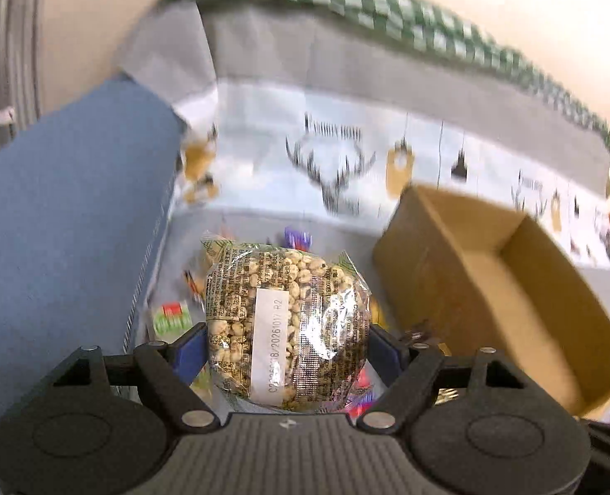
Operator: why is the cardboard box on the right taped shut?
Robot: It isn't taped shut, the box on the right is open.
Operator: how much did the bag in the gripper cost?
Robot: can't tell from the photo
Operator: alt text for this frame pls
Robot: A black gripper holds a clear printed bag of round beige pieces, with an open cardboard box and a patterned cloth behind it.
Operator: In the actual world, the spot at 64,94 is how far from the printed deer cloth at 332,177, in cm? Digits only.
Robot: 72.2
Operator: What's the depth of the spot at 109,119 in this frame, in cm? Digits only.
Robot: 26.7
Operator: Tell me: the spot at 348,317 or the spot at 64,94, which is nearer the camera?
Robot: spot at 348,317
Operator: I'd like the distance from the camera to the printed deer cloth at 332,177. I need it in cm. Digits only.
Robot: 58.8
